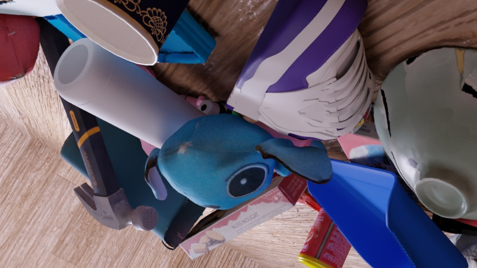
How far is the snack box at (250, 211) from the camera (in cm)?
86.7
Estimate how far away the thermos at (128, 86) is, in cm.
62.9
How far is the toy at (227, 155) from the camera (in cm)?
58.7
